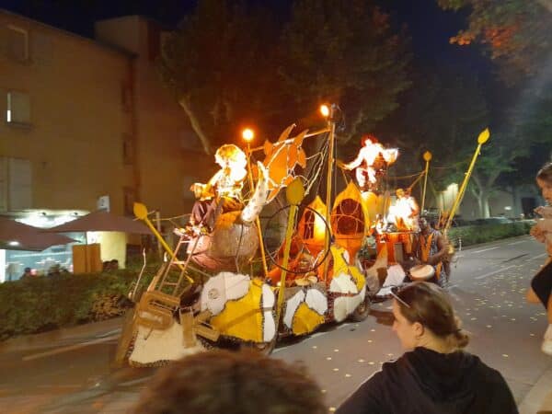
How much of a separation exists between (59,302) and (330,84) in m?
11.8

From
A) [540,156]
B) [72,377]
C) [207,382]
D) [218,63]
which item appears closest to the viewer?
[207,382]

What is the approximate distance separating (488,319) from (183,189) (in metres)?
18.5

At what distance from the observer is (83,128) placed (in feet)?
67.9

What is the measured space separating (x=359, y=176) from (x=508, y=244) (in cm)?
1984

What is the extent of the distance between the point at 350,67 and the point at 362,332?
11.4m

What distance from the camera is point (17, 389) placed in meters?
6.52

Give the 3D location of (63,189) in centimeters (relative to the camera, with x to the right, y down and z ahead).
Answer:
(-828, -70, 1981)

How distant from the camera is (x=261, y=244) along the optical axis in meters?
8.23

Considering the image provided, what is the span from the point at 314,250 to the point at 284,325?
2.94 m

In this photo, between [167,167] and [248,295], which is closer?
[248,295]

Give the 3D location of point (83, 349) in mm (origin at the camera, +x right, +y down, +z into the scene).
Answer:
(-3261, 2405, 8625)

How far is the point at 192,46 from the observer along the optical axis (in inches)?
741

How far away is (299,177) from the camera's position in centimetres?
831

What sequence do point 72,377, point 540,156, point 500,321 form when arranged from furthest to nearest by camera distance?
point 540,156 → point 500,321 → point 72,377

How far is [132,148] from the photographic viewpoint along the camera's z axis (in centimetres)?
2314

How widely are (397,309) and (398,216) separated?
33.9ft

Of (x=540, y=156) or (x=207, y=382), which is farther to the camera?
(x=540, y=156)

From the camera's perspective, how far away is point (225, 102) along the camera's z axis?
19047 millimetres

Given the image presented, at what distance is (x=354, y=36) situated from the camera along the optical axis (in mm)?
18141

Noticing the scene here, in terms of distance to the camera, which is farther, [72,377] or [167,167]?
[167,167]

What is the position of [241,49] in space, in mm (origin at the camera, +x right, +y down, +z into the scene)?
(-1274, -5828, 18828)

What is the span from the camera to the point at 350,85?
18031 millimetres
